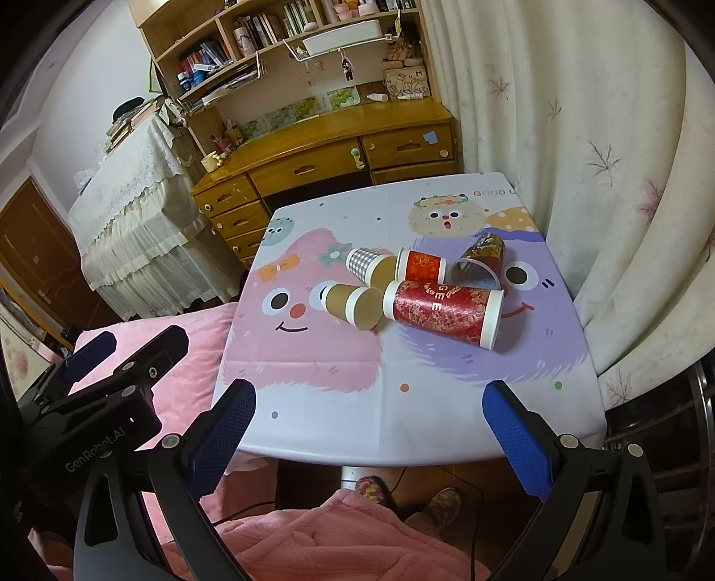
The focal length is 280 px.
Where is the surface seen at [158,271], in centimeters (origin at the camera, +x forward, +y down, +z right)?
(143.7, -23.9, -138.5)

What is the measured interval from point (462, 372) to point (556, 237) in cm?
34.4

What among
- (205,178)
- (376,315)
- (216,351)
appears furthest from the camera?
(205,178)

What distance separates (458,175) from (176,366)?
1.033 meters

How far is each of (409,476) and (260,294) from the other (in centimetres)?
82.3

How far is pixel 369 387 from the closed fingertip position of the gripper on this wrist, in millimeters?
299

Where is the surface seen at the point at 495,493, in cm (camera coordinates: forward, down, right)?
(75.3, 68.0, 47.1)

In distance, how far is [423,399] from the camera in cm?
38.3

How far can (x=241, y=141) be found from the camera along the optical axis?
1.430m

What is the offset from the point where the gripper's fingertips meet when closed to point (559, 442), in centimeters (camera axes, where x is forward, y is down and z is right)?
(-6.1, 1.0, 6.5)

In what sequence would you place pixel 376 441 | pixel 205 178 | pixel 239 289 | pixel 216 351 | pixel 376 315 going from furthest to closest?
pixel 239 289 > pixel 205 178 > pixel 216 351 > pixel 376 315 > pixel 376 441

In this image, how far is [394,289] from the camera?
42.3cm

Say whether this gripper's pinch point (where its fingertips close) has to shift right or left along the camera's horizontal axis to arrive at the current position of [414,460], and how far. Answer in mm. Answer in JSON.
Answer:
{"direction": "right", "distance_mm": 65}

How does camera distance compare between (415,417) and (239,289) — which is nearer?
(415,417)

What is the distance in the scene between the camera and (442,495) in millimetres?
769

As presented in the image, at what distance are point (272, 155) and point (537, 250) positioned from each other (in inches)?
43.19

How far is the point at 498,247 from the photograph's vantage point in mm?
428

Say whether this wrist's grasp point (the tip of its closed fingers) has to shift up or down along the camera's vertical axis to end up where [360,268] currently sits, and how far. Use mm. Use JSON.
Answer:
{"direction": "up", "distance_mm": 104}

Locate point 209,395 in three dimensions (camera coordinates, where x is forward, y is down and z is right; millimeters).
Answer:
(622, 236, -418)

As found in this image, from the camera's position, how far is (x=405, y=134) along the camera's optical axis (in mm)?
930

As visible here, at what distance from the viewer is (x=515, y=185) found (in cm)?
61.0

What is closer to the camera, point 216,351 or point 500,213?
point 500,213

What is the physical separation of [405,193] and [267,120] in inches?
52.65

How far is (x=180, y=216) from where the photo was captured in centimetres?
121.7

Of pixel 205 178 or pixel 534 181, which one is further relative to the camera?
pixel 205 178

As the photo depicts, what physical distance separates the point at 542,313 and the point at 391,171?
90.5 cm

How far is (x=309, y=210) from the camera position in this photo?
757 millimetres
